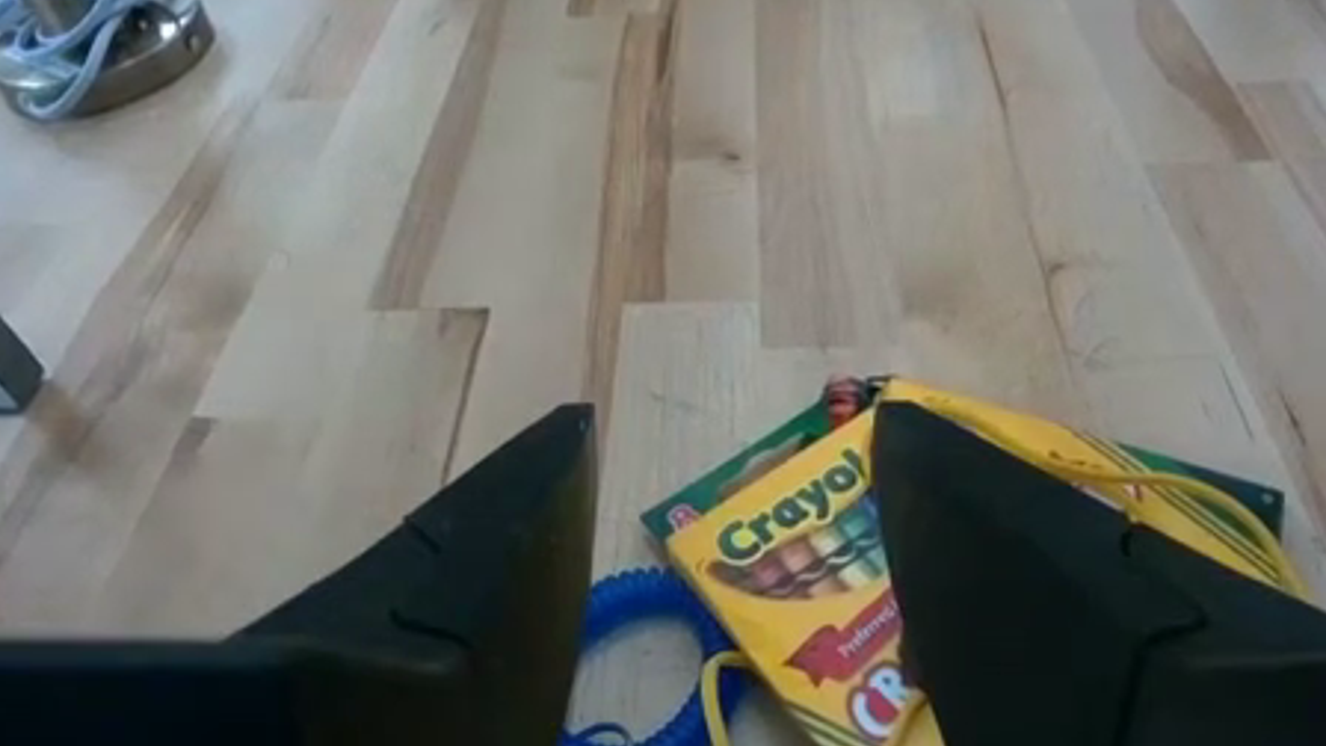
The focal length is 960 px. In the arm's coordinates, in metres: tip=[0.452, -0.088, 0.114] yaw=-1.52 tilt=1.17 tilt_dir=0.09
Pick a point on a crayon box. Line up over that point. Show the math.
Crayon box: at (839, 563)
Going straight down, the gripper lands: below the image
Gap right in the image ≈ 0.020 m
Gap up in the image ≈ 0.045 m
Image right, in the arm's axes = (cos(yaw), sin(yaw)) = (cos(-1.52), sin(-1.52)) = (0.051, -0.999)
Image up, in the arm's axes = (-sin(yaw), cos(yaw)) = (0.999, 0.051)
Move = gap right × image right + gap up × image up = 0.020 × (0.051, -0.999) + 0.045 × (0.999, 0.051) = (0.046, -0.018) m
New position = tip + move = (0.452, -0.088) + (0.046, -0.018) = (0.498, -0.106) m
Length of the move = √(0.046² + (-0.018)²) = 0.049 m
Already lined up (within 0.02 m)? 0.049 ≥ 0.02, so no
